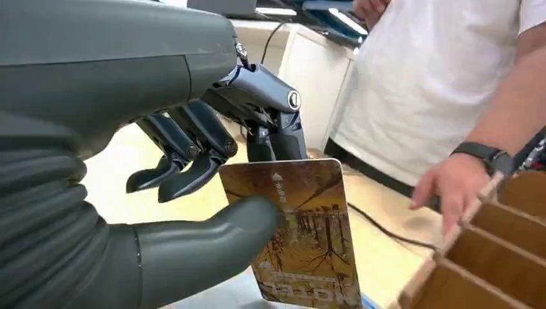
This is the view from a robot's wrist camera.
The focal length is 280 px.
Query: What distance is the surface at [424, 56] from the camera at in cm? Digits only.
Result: 55.7
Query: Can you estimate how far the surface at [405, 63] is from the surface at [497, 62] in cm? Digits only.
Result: 15.4
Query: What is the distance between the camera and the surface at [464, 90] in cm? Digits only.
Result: 53.8
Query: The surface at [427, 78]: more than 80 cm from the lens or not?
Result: No
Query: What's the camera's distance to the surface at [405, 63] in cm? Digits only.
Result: 58.2
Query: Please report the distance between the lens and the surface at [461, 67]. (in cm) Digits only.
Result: 52.8
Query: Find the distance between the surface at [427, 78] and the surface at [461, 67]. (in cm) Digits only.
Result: 6.0
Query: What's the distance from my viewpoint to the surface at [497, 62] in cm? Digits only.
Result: 50.9
